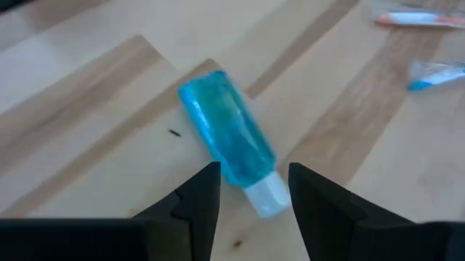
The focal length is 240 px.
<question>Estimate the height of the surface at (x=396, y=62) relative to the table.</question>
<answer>Its height is 0.0 centimeters.</answer>
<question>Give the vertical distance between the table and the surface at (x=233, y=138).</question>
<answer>Its height is 1.8 centimeters.</answer>
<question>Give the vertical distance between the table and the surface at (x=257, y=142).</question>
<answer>Its height is 1.7 centimeters.</answer>
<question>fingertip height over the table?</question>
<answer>The drop is 4.0 centimeters.</answer>
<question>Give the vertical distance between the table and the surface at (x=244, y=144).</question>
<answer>It's 1.8 centimeters up.</answer>
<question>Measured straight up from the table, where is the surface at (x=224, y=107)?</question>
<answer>It's 1.9 centimeters up.</answer>
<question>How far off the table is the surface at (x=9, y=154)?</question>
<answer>Its height is 0.0 centimeters.</answer>
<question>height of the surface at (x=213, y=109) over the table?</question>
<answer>Its height is 1.8 centimeters.</answer>
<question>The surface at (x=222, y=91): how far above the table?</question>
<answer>Its height is 1.9 centimeters.</answer>
